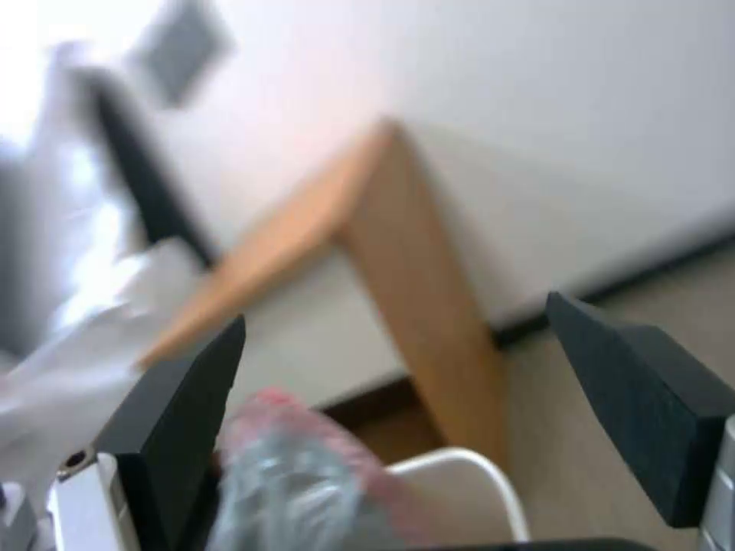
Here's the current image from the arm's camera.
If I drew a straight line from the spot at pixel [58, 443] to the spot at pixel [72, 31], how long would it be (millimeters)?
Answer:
625 mm
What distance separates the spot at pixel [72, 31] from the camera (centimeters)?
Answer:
74 cm
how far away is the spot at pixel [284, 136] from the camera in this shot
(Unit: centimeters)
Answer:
74 cm
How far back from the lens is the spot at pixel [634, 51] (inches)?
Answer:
22 in
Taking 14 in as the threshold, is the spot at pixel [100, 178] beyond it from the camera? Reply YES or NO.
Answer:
YES
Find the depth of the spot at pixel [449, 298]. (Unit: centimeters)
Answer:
63 cm
